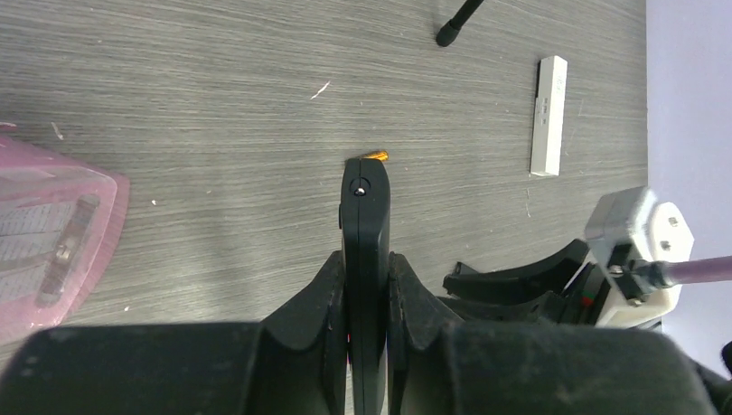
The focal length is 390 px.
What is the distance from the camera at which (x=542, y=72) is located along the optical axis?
19.92 inches

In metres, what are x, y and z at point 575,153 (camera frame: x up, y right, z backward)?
(0.080, 0.309, -0.568)

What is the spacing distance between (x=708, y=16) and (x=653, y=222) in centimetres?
71.9

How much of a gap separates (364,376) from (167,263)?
204 mm

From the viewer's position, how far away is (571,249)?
0.25 metres

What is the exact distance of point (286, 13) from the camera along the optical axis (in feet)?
1.05

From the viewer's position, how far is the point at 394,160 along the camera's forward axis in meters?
0.38

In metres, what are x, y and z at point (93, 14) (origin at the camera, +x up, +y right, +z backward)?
(0.123, -0.173, -0.250)

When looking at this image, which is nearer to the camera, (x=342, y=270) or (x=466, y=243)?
(x=342, y=270)

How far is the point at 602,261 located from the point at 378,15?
297 mm

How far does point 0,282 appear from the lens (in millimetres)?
150

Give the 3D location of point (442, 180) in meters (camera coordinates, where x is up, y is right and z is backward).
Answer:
(0.029, 0.082, -0.420)

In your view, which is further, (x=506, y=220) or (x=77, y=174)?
(x=506, y=220)

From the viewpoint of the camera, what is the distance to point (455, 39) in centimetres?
42.8

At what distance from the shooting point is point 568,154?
55.8cm

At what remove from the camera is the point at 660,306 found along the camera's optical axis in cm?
17.8

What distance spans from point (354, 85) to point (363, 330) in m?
0.28

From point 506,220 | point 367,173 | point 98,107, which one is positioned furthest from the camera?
point 506,220

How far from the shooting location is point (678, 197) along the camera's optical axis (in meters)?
0.70

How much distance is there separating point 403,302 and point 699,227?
82.5cm

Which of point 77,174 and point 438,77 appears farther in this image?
point 438,77

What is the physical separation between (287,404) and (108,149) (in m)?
0.27

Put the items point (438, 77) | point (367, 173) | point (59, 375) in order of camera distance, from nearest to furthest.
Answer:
point (59, 375), point (367, 173), point (438, 77)
